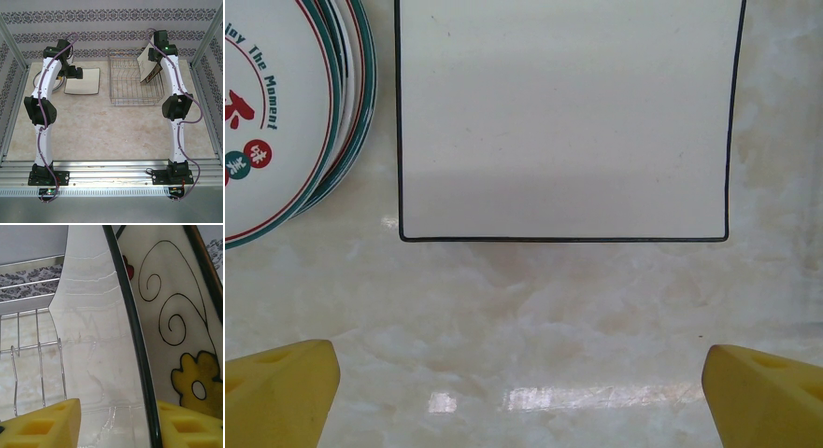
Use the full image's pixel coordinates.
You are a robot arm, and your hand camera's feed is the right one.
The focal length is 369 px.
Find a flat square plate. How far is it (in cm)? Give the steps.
Position in the image: (566, 123)
Edge pixels: (397, 120), (732, 120)
Size in pixels = 732 - 397 = 335 px
True size ~ 22.8 cm
Depth = focal length * true size / size in pixels = 369 * 22.8 / 335 = 25.1 cm
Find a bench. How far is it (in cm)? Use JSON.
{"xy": [552, 327], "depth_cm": 27.2}
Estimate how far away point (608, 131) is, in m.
0.251
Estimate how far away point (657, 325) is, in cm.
27.5
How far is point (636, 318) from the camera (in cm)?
27.3
